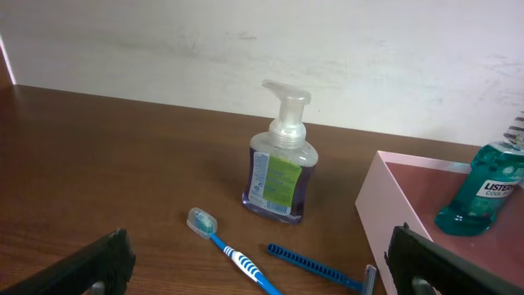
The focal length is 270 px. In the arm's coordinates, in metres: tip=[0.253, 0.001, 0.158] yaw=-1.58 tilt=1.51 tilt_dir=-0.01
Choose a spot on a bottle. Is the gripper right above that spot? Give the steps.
Bottle: at (284, 156)
Where the gripper would land: below the picture
Gap right in the picture: about 0.033 m
Gap up in the picture: about 0.182 m
Picture right, in the arm's axes = (cos(yaw), sin(yaw)) = (cos(-1.58), sin(-1.58)) = (-0.009, -1.000)
Picture up, in the arm's axes = (-sin(yaw), cos(yaw)) = (1.000, -0.009)
Move = gap right * picture right + gap up * picture up = 0.033 * (-0.009, -1.000) + 0.182 * (1.000, -0.009) = (0.182, -0.035) m
New position = tip + move = (0.253, 0.001) + (0.182, -0.035) = (0.435, -0.034) m
Distance to move = sqrt(0.182^2 + (-0.035)^2) = 0.185 m
Lined up (within 0.02 m)? 0.185 >= 0.02, so no
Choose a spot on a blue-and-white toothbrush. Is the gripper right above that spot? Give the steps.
Blue-and-white toothbrush: at (201, 220)
Where the gripper would land: below the picture
Gap right in the picture: about -0.050 m
Gap up in the picture: about 0.156 m
Picture right, in the arm's axes = (cos(yaw), sin(yaw)) = (cos(-1.58), sin(-1.58)) = (-0.009, -1.000)
Picture up, in the arm's axes = (-sin(yaw), cos(yaw)) = (1.000, -0.009)
Move = gap right * picture right + gap up * picture up = -0.050 * (-0.009, -1.000) + 0.156 * (1.000, -0.009) = (0.156, 0.049) m
New position = tip + move = (0.253, 0.001) + (0.156, 0.049) = (0.409, 0.050) m
Distance to move = sqrt(0.156^2 + 0.049^2) = 0.164 m
Lined up (within 0.02 m)? 0.164 >= 0.02, so no
